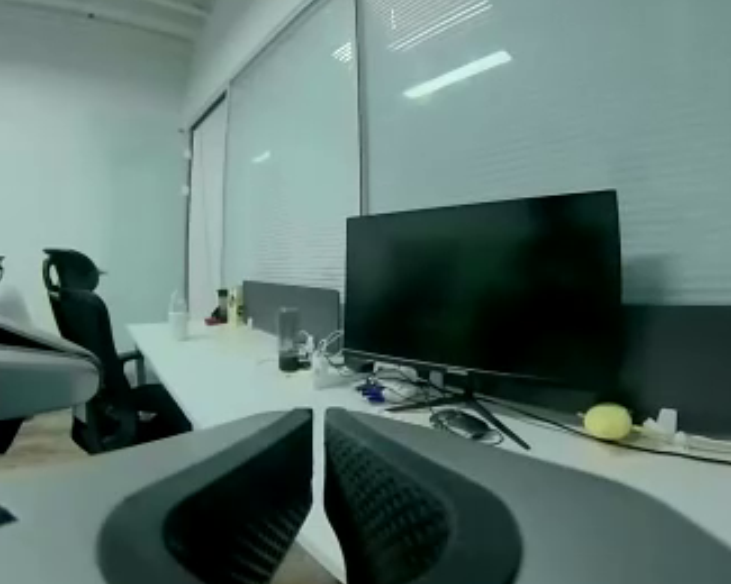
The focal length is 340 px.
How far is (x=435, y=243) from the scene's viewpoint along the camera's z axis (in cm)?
78.1

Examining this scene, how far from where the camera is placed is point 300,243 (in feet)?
5.10

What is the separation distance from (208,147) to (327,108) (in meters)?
1.74

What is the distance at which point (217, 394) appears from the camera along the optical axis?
848mm

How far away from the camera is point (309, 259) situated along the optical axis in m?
1.50

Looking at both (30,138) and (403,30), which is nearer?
(403,30)

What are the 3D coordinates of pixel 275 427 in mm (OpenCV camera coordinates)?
(-26, 41, 97)

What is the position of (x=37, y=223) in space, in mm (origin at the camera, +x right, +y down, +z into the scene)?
(-2790, -514, 2096)

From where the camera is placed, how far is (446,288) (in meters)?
0.77

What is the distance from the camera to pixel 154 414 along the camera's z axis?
1242 mm

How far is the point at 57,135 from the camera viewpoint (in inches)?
83.87

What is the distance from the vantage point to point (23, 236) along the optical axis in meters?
2.02

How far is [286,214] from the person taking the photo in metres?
1.64

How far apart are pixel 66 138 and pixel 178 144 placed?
1111 millimetres

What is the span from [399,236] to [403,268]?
7.9cm

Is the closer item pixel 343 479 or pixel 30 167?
pixel 343 479

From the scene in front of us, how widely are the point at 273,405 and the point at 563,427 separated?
2.138 ft

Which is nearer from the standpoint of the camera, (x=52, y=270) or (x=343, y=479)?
(x=343, y=479)

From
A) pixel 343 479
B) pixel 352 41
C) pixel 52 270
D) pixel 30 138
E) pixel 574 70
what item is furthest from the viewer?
pixel 30 138

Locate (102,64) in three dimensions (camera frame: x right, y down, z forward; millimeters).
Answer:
(-2577, -2223, 2314)

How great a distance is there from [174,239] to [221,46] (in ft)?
6.17

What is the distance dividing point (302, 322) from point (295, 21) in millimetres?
1703

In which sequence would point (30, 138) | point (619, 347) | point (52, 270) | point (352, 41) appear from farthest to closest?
point (30, 138) > point (352, 41) > point (52, 270) > point (619, 347)
